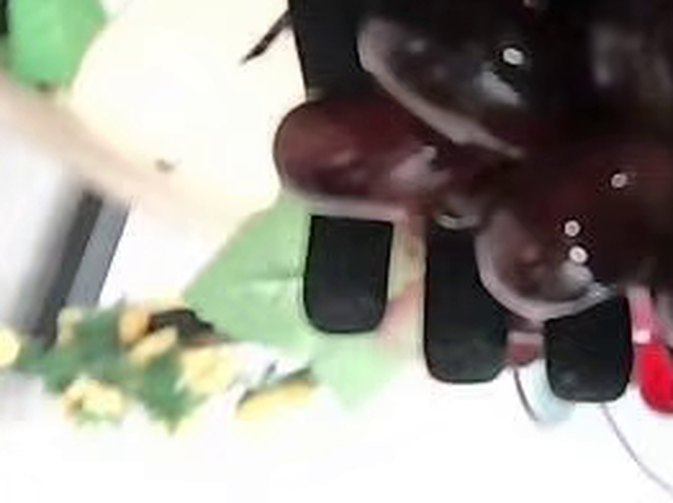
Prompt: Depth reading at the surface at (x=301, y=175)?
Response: 10.5 cm

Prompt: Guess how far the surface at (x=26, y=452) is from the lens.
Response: 64.7 cm

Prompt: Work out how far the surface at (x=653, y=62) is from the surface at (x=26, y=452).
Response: 65.2 cm

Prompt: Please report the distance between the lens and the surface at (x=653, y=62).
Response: 6.8 cm

